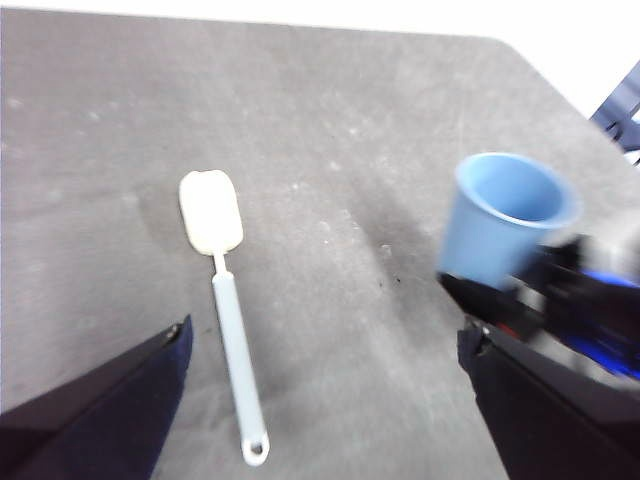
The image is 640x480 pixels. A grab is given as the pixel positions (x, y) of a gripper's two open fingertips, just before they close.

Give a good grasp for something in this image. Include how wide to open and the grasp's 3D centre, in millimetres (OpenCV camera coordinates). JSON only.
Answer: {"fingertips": [[189, 284], [242, 271]], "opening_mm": 52, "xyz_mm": [-107, 35, 436]}

